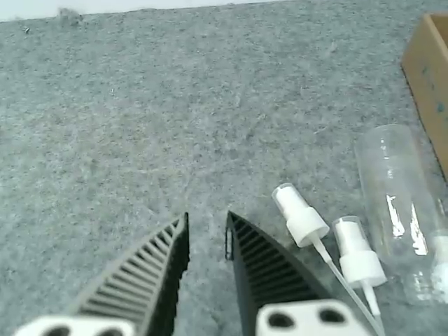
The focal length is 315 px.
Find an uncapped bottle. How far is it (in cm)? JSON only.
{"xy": [402, 203], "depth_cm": 19.0}
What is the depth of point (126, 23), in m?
0.32
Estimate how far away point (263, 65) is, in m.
0.28
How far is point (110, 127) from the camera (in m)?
0.25
